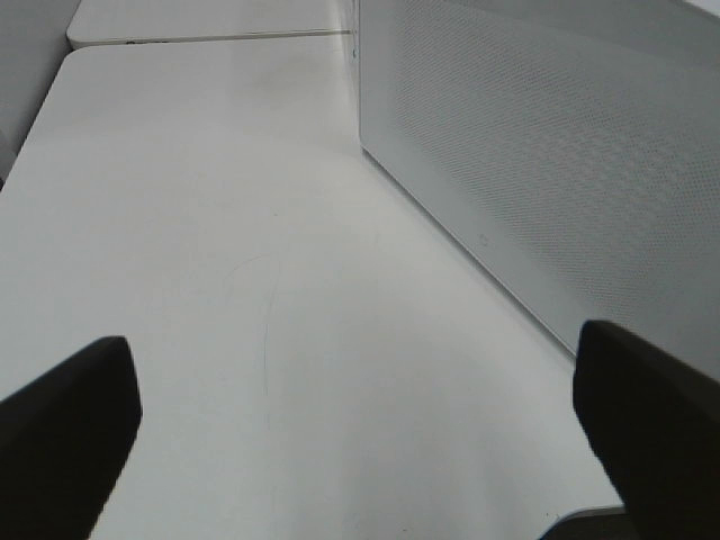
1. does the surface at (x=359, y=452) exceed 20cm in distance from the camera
Yes.
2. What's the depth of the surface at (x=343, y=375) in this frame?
39.1cm.
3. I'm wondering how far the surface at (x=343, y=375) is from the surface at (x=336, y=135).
26.9cm.
